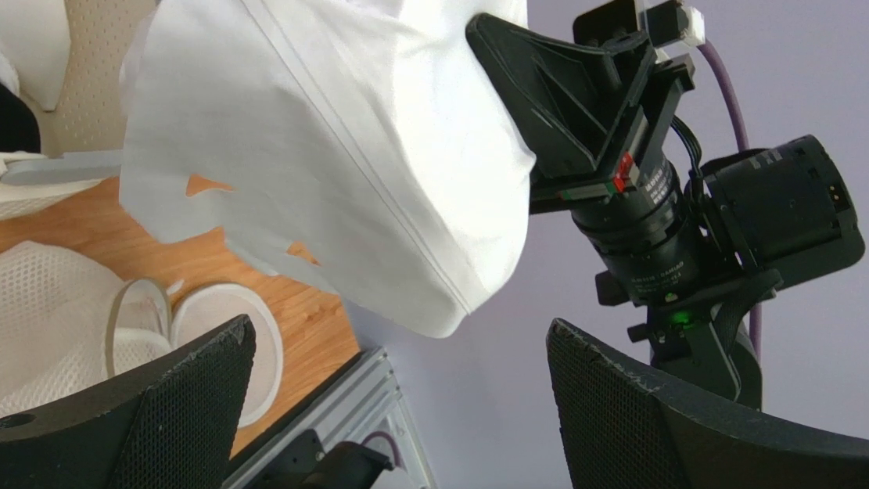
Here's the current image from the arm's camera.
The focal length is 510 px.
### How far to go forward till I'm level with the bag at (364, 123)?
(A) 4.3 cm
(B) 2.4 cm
A

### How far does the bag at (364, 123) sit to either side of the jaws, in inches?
0.4 in to the left

